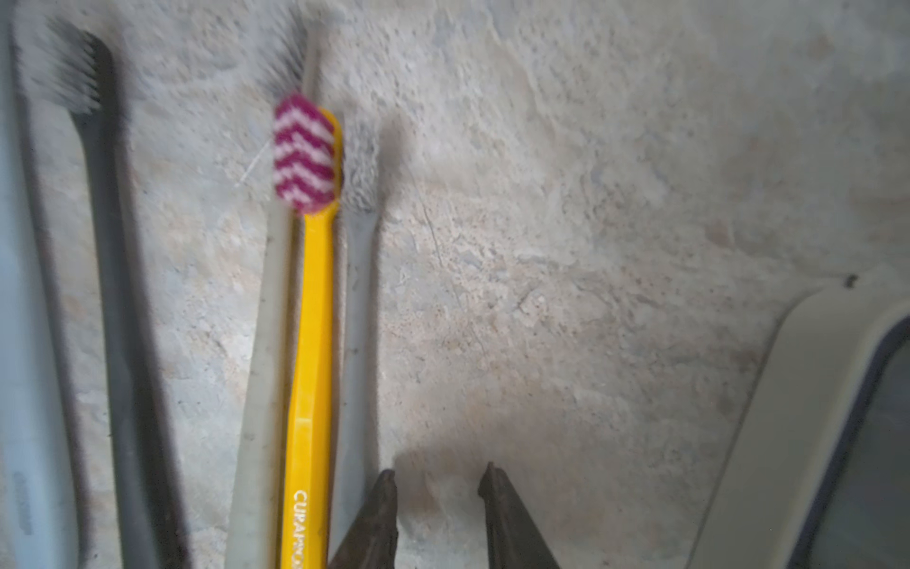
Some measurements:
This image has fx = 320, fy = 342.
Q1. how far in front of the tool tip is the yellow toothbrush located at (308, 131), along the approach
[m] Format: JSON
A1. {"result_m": 0.025}

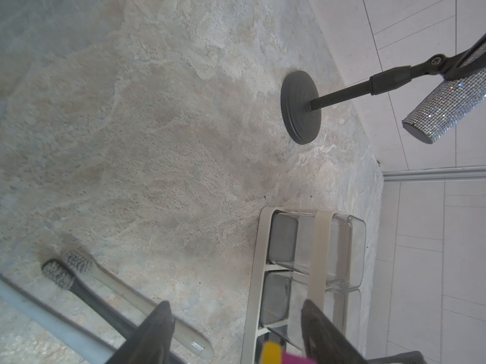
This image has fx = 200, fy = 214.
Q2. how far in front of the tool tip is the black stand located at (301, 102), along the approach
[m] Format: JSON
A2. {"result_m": 0.290}

